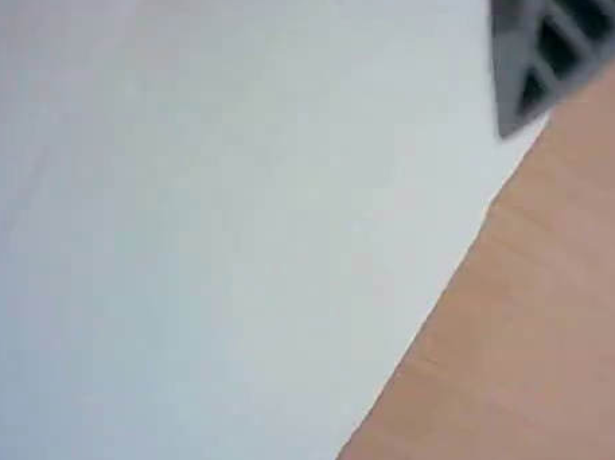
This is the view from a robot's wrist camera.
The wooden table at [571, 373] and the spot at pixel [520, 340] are 0.027 metres apart.
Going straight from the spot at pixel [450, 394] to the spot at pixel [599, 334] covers 0.071 metres.
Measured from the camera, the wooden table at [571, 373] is 0.261 metres away.
